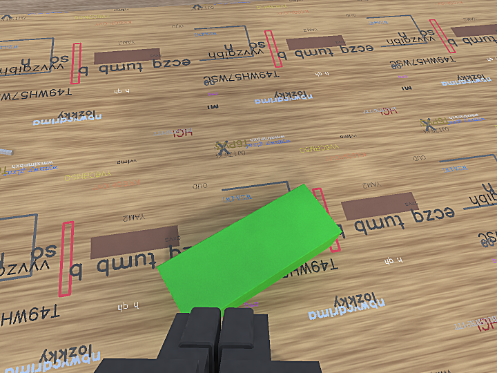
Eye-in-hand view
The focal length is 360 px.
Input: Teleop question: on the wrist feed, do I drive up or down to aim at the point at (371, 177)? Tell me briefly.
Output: Up, toward the point at (371, 177).
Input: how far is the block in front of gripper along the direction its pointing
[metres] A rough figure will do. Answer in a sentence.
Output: That'd be 0.11 m.
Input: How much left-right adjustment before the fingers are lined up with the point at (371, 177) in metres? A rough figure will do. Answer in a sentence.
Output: It comes to 0.11 m to the right.
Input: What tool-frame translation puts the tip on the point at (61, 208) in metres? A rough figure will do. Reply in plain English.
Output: To get to the point at (61, 208): 0.13 m to the left, 0.01 m up and 0.15 m forward.
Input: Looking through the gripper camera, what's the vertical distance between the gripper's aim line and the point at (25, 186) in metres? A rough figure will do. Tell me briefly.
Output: Should be 0.03 m up.
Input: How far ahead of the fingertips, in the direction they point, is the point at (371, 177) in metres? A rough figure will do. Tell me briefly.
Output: 0.19 m more.
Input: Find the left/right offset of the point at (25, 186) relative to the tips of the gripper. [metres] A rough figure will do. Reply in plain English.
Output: 0.16 m to the left to line up with the point at (25, 186).
